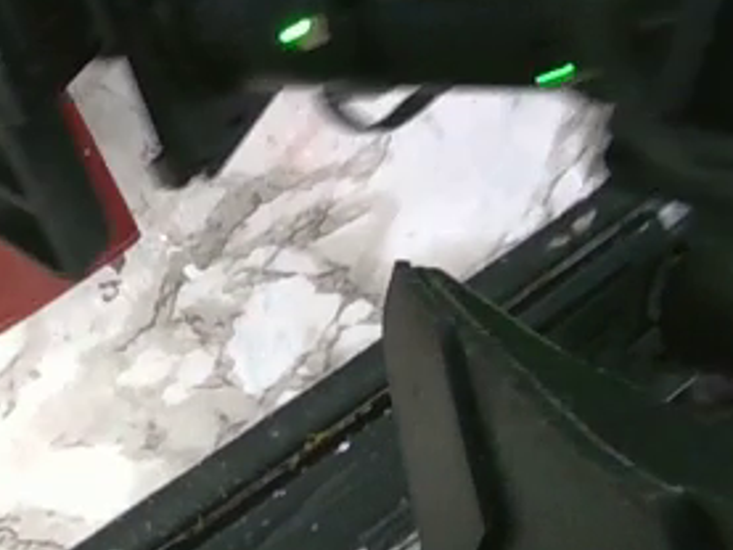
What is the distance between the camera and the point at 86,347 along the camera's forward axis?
407 millimetres

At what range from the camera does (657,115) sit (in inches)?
8.17

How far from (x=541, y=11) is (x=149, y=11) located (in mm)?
95

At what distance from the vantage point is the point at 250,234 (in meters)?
0.44

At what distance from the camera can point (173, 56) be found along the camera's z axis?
10.14 inches

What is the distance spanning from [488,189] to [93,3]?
27.9 cm

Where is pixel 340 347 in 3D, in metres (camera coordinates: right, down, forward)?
(-0.013, 0.031, 0.468)

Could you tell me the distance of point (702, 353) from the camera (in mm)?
522

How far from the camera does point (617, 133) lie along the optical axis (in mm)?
210

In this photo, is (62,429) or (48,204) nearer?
(48,204)

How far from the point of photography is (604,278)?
21.02 inches

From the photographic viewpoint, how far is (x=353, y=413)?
0.48m

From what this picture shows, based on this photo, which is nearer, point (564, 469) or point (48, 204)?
point (564, 469)

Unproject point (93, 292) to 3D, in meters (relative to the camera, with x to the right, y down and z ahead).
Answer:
(-0.108, 0.007, 0.406)

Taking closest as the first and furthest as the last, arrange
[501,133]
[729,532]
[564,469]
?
[729,532] < [564,469] < [501,133]

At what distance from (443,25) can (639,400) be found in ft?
0.47

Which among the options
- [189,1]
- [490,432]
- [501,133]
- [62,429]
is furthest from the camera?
[501,133]

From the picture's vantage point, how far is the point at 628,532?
7.8 centimetres

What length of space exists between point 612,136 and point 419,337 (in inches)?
3.46

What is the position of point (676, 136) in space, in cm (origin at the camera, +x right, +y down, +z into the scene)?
(5.7, -2.7, 20.5)

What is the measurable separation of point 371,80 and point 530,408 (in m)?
0.16

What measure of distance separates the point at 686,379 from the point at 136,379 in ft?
0.96

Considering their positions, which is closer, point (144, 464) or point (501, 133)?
point (144, 464)
